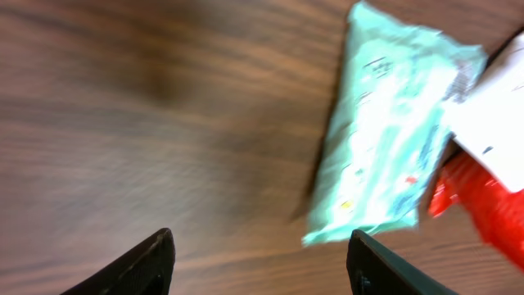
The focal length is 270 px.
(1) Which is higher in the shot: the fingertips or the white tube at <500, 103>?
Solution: The white tube at <500, 103>.
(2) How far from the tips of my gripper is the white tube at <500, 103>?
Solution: 16.3cm.
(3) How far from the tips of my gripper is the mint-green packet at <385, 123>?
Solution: 10.5cm.
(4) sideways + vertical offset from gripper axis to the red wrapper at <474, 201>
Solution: Right 14.8cm; down 3.8cm.
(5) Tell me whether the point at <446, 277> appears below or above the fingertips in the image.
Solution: Below.
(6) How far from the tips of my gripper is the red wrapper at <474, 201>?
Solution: 17.2cm.
